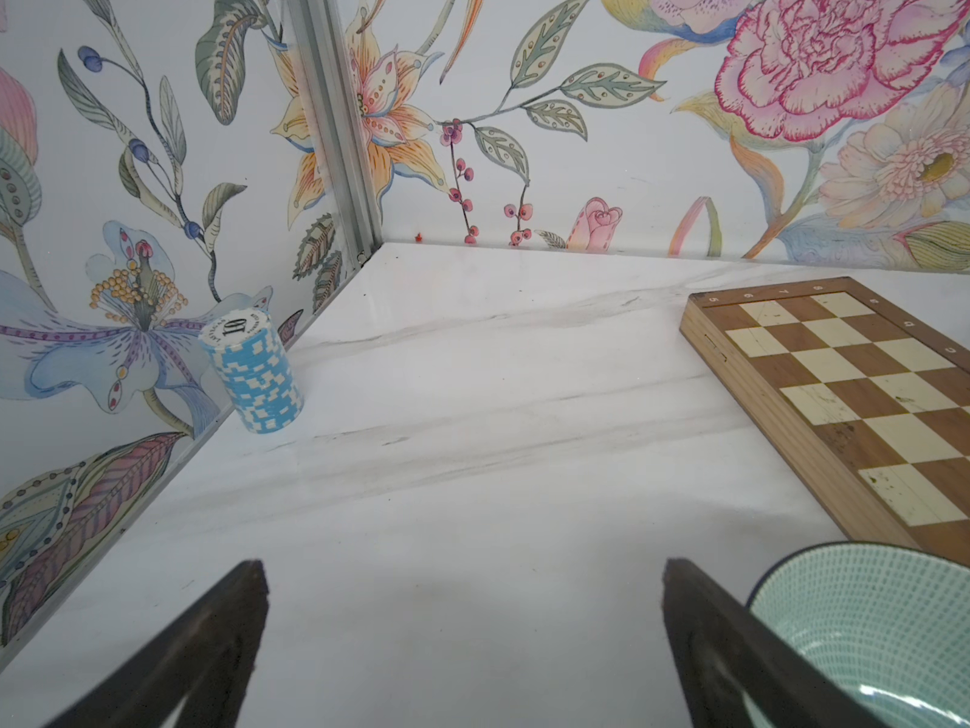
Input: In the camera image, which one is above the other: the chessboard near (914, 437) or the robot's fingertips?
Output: The chessboard near (914, 437).
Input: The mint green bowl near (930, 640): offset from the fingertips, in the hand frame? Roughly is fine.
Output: 0.15 m right / 0.05 m down / 0.01 m forward.
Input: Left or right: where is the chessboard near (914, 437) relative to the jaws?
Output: Right.
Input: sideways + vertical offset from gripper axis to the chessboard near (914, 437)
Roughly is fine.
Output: 0.22 m right / 0.03 m down.
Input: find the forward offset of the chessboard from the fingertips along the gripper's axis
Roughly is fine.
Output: Approx. 0.09 m.
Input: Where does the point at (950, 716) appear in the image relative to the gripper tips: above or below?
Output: Below.
